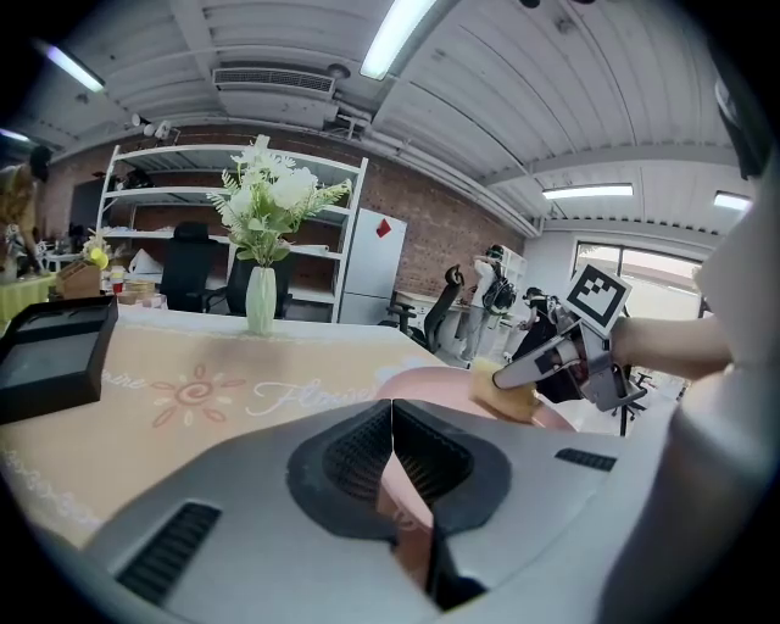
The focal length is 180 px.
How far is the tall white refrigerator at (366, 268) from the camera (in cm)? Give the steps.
Actual span ≈ 50.3 cm
Endpoints: (347, 264), (395, 274)
Apparent span = √((395 - 347)² + (274 - 264)²) = 49 px
Depth = focal length × actual span / apparent span = 180 × 50.3 / 49 = 184.8 cm
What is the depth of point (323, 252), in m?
1.537
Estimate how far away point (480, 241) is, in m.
3.046
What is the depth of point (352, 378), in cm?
25.8
